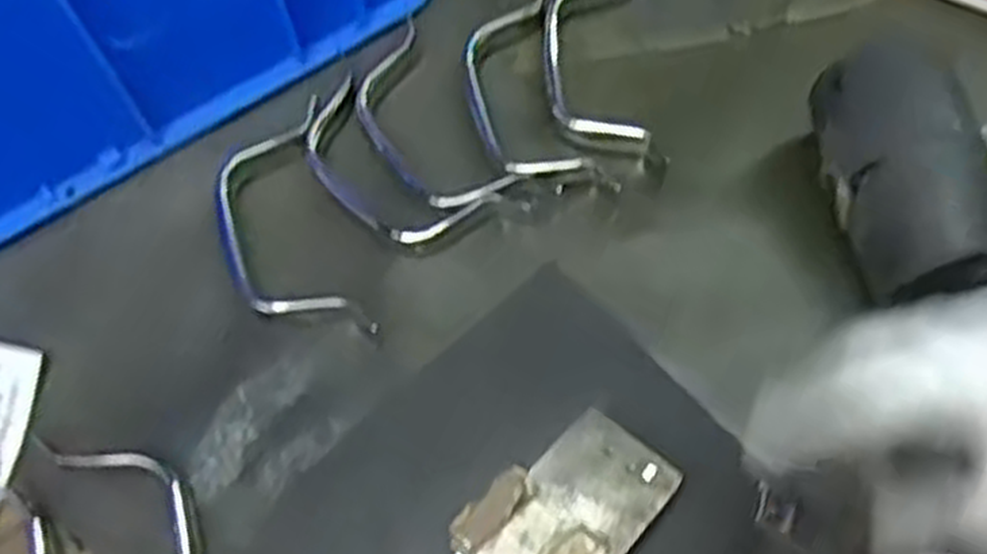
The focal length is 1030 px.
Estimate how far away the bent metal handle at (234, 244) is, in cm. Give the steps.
Edge pixels: (310, 95), (374, 338)
Actual size ≈ 11.6 cm
Apparent size = √((374 − 310)² + (338 − 95)²) = 251 px
Distance = focal length × actual size ÷ apparent size = 1030 × 11.6 ÷ 251 = 47.6 cm
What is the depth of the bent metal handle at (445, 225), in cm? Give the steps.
Edge pixels: (313, 97), (469, 225)
Actual size ≈ 9.7 cm
Apparent size = √((469 − 313)² + (225 − 97)²) = 202 px
Distance = focal length × actual size ÷ apparent size = 1030 × 9.7 ÷ 202 = 49.5 cm
